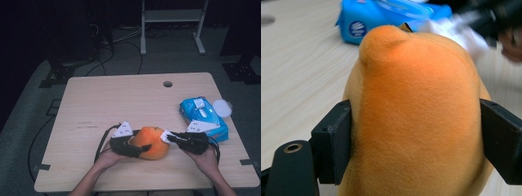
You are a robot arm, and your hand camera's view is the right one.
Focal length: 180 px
Query: What's the depth of the orange plush @ (414, 114) in this frame in cm? Roughly is fine. Write numbers in words.
Result: Seven centimetres
Query: the depth at the point at (392, 138) in cm? Roughly is fine. Write numbers in words.
Result: Seven centimetres
Query: Find the depth of the point at (342, 16). Report lengths in cm. Roughly is fine. Write numbers in words.
Result: Twenty-nine centimetres
Query: how far away is the point at (491, 96) from the camera in this shot
Report lengths in cm. Roughly is fine. Write numbers in words.
Result: Twenty-six centimetres
Query: What's the depth of the point at (394, 74) in this frame in cm? Roughly is fine. Write numbers in words.
Result: Eight centimetres
Query: Distance of the point at (413, 48) from the lens in cm? Roughly is fine. Write numbers in words.
Result: Eight centimetres
Query: what is distance of the point at (328, 32) to the camera
Report lengths in cm. Roughly is fine. Write numbers in words.
Result: Thirty-five centimetres
